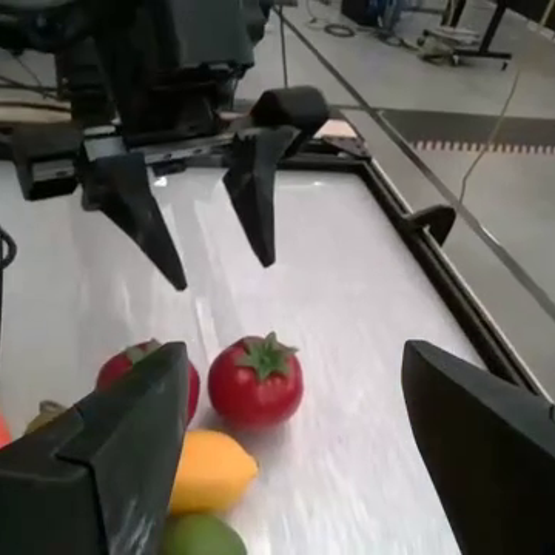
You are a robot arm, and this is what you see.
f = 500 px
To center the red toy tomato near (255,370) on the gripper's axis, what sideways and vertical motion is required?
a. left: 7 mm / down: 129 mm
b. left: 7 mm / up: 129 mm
a
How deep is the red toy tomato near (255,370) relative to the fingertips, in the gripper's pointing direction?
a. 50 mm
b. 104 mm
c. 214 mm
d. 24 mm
c
